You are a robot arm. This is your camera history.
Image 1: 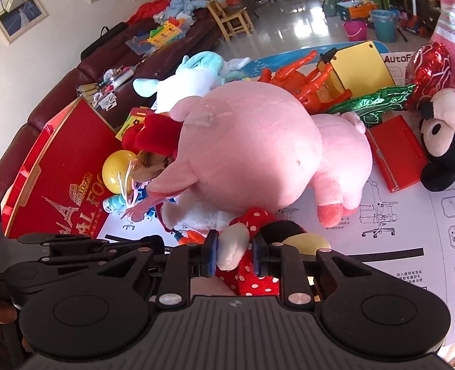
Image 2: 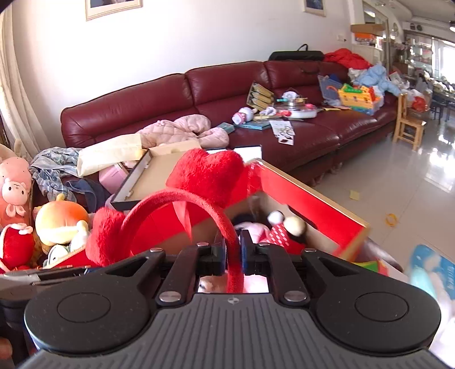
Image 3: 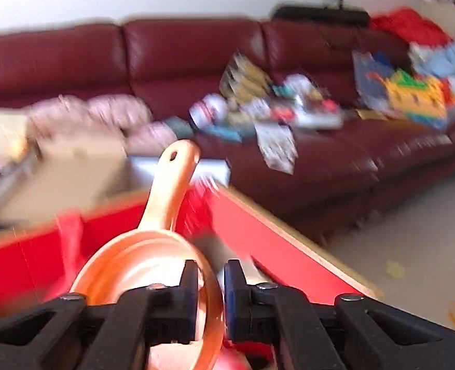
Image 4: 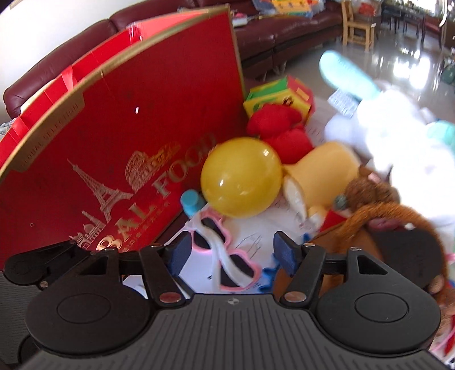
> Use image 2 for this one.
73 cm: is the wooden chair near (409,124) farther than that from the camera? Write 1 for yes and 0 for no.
1
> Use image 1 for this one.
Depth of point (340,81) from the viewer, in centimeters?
25 cm.
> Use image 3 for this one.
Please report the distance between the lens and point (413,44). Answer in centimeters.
236 cm.
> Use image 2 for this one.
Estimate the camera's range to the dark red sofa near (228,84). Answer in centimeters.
151 cm.
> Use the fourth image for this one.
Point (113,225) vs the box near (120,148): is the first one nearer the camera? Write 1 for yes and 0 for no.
0
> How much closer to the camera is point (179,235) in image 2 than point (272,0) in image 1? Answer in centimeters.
291 cm.
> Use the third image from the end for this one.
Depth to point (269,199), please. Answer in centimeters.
45 cm.
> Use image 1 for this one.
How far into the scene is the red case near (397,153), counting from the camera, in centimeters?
22 cm.
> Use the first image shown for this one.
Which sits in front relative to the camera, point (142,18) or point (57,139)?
Point (57,139).
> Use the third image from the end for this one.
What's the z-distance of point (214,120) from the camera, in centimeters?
144 cm.
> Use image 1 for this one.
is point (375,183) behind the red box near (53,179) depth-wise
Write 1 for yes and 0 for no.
0
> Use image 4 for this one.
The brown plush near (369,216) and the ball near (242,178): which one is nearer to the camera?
The brown plush.
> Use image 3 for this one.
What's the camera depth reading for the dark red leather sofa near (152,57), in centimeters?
154 cm.
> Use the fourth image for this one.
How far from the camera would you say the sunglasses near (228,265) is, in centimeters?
23 cm.
